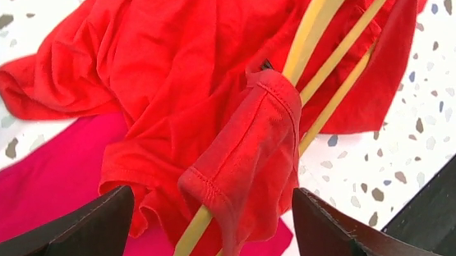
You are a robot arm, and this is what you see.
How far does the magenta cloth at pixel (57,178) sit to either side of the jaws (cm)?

15.1 to the left

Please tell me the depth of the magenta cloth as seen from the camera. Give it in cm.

29.5

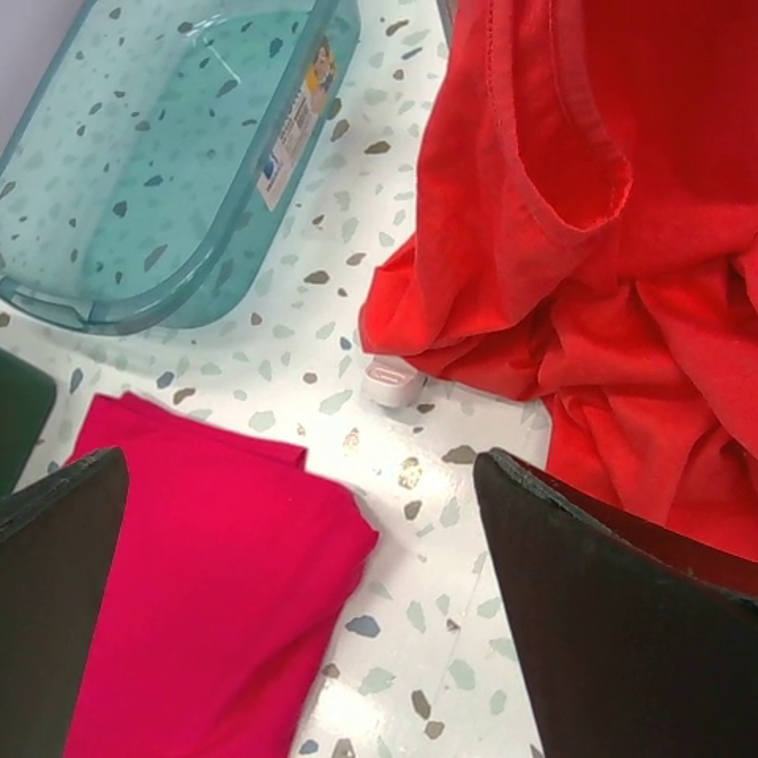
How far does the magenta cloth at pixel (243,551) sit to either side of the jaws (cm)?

3.4 to the left

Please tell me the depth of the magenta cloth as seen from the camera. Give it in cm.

37.1

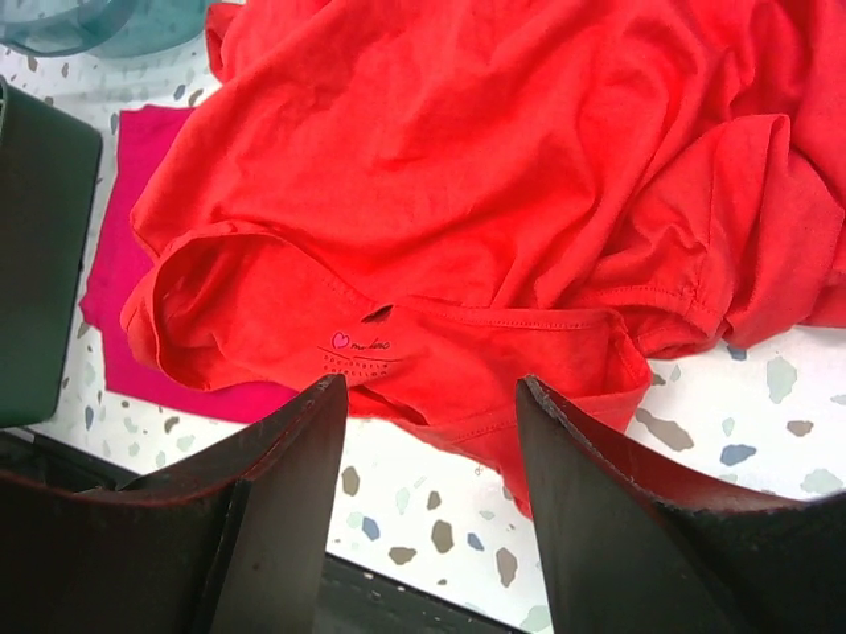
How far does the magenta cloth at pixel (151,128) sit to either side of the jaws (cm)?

23.2 to the left

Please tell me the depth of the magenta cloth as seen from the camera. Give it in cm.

42.4

